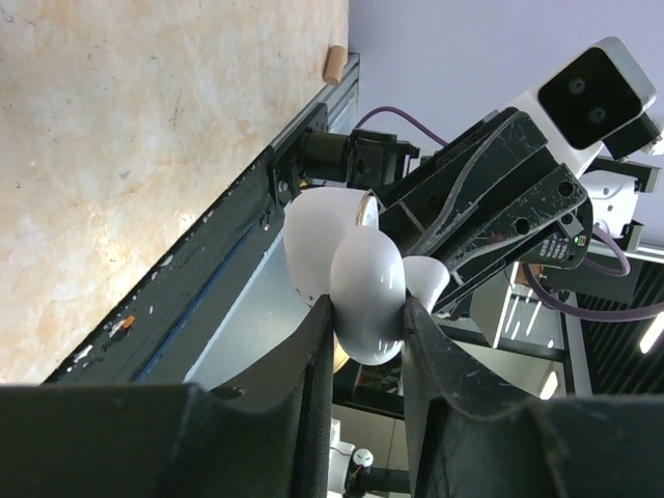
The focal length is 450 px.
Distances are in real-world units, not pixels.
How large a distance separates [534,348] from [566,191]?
4584 mm

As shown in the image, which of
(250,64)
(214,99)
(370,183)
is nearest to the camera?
(214,99)

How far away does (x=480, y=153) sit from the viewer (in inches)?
8.34

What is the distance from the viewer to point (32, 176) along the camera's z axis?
0.24m

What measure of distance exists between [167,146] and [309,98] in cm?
31.9

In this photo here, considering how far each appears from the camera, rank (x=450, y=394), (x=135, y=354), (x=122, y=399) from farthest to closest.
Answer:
1. (x=135, y=354)
2. (x=450, y=394)
3. (x=122, y=399)

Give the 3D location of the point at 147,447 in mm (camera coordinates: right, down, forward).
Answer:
(-12, 13, 31)

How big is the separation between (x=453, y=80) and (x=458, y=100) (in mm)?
36

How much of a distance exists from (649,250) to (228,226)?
0.81 meters

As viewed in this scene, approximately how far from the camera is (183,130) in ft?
1.16

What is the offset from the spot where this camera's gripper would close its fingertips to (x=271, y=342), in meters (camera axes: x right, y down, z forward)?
(-0.096, 0.111, 0.486)

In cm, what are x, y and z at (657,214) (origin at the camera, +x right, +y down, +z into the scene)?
(62.0, -6.7, 79.8)

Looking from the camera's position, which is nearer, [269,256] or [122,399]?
[122,399]

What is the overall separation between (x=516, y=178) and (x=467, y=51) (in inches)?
24.05

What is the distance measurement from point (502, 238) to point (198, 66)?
0.898 ft

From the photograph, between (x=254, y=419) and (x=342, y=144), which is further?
(x=342, y=144)

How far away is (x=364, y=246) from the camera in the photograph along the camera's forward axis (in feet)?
0.41

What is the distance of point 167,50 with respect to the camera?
317 millimetres

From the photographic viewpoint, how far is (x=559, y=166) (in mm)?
214

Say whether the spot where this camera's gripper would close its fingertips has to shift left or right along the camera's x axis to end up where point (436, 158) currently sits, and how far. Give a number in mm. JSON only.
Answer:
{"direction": "right", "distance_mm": 44}

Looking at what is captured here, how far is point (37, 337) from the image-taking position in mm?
261

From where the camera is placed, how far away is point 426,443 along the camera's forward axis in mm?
84

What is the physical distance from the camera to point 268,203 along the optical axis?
531mm

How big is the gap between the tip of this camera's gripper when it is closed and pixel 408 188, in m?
0.12

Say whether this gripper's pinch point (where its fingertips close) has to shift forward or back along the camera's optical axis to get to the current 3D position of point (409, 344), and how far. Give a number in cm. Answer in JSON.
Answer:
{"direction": "back", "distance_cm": 3.1}

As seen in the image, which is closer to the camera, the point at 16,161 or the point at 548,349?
the point at 16,161

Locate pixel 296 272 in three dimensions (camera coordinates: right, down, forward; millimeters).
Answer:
(-12, 8, 154)
